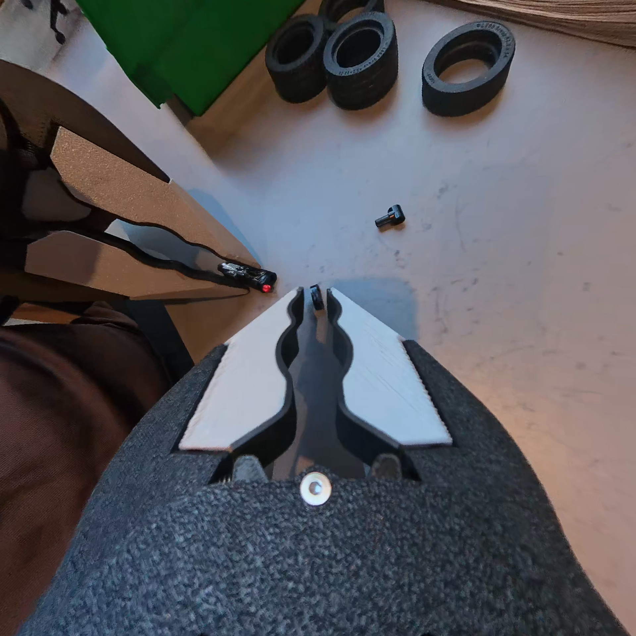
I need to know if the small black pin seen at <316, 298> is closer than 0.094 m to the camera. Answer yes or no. no
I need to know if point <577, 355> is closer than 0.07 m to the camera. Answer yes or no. no
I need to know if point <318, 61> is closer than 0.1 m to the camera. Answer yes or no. no
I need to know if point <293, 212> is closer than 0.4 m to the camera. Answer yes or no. yes
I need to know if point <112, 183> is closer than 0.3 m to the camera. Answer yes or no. yes
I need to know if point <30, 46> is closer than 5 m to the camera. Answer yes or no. yes
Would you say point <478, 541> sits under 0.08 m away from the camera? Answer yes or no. yes
